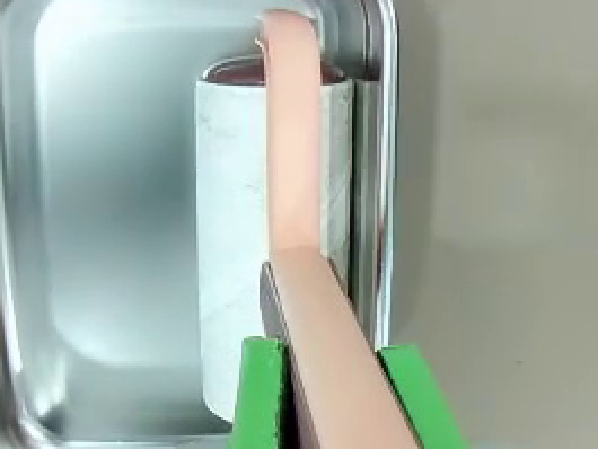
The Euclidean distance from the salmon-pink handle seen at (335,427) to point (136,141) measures 6.1 in.
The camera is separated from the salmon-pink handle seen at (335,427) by 4.6 in.
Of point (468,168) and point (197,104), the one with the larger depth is point (468,168).
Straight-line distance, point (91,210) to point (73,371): 2.2 in.
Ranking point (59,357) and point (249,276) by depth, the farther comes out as point (59,357).
